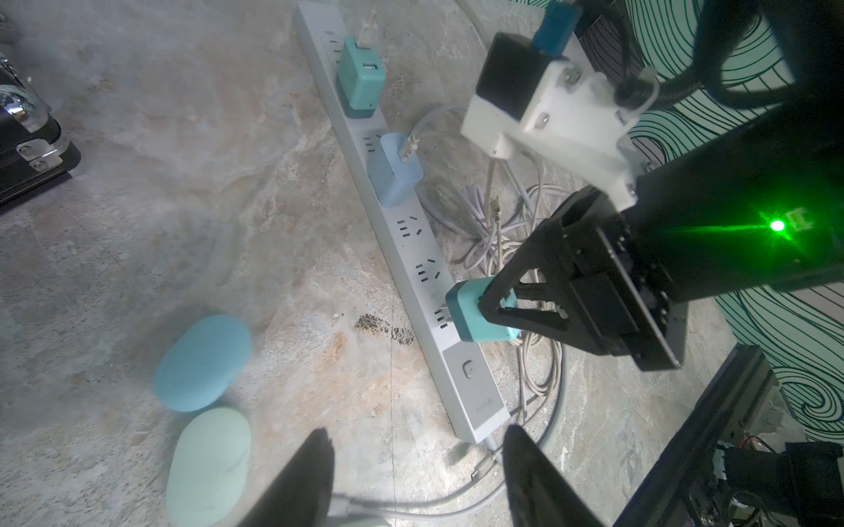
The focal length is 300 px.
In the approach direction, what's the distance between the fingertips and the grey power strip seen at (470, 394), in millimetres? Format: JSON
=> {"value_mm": 119}
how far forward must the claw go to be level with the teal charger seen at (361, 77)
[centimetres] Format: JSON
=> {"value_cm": 21.9}
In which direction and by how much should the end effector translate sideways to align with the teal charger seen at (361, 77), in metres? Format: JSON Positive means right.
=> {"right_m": -0.044}
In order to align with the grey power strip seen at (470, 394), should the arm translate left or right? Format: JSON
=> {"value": "right"}
